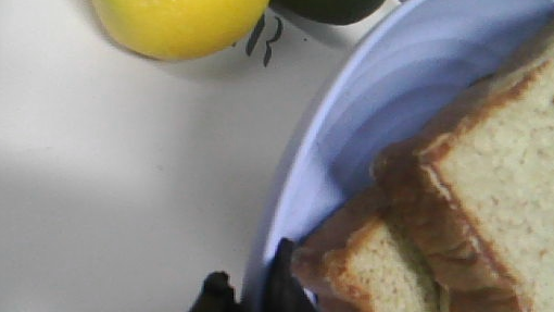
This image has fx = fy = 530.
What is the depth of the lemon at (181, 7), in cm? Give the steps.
Physical size ≈ 6.3 cm
Edges: (95, 7), (264, 7)
Size in pixels = 264 - 95 = 169 px
Distance from the camera = focal length × physical size / size in pixels = 530 × 6.3 / 169 = 19.8 cm
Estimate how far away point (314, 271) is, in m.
0.140
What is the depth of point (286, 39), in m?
0.284
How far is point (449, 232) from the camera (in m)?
0.135
